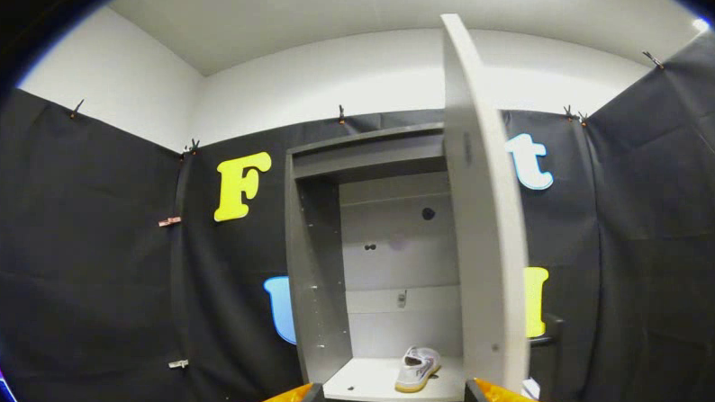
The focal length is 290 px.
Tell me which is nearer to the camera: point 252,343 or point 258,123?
point 252,343

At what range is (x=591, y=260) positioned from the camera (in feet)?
2.502

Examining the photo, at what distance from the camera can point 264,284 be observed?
94.9cm

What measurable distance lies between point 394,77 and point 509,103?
511 millimetres

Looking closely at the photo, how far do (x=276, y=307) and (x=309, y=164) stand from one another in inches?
23.43

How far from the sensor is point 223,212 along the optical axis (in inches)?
42.32

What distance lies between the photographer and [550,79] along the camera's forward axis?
3.439 ft

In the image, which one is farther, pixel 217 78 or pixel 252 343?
pixel 217 78

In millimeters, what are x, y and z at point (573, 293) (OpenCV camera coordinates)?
(722, 323, 750)

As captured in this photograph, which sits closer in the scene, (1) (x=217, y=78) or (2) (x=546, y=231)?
(2) (x=546, y=231)

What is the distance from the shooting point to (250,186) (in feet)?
3.548

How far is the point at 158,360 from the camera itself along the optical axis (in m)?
0.734

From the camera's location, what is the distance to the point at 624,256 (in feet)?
2.141

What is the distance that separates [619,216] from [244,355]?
56.93 inches

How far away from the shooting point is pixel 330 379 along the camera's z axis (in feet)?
1.788

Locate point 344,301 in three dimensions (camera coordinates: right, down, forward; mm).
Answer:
(-41, 314, 766)

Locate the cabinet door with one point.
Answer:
(484, 267)

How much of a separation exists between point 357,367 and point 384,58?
1465 millimetres

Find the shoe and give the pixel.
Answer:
(416,370)
